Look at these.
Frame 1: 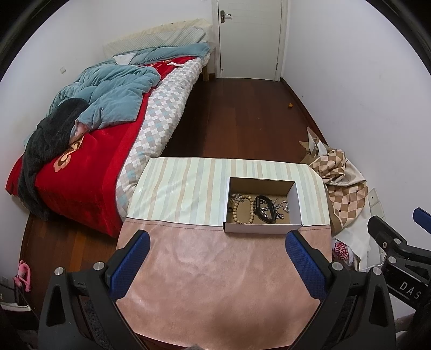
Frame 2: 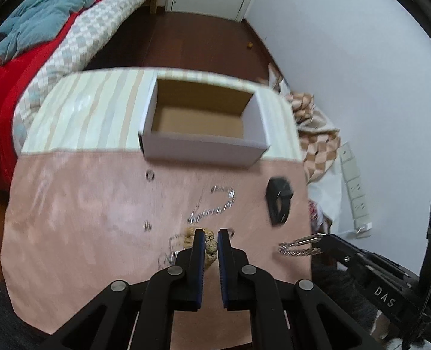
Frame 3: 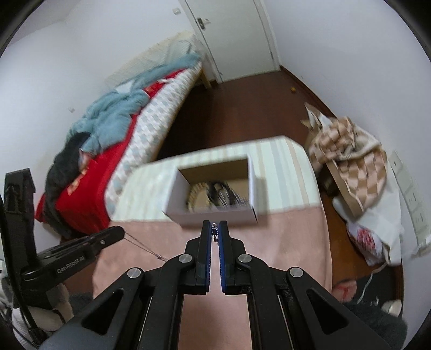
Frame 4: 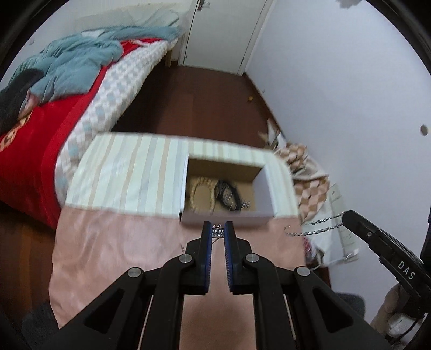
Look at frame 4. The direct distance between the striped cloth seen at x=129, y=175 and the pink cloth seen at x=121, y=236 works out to 14.1 centimetres.
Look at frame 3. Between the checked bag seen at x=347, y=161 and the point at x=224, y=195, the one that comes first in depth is the point at x=224, y=195.
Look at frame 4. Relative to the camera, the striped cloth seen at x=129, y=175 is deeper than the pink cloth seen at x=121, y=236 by 7.1 centimetres.
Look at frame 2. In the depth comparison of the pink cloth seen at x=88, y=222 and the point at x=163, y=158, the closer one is the pink cloth seen at x=88, y=222.
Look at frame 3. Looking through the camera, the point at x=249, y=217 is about 29.8 centimetres away.
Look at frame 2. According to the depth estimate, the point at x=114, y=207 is 23.1 centimetres from the camera.
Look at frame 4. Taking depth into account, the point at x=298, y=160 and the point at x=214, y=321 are 79.1 centimetres apart.
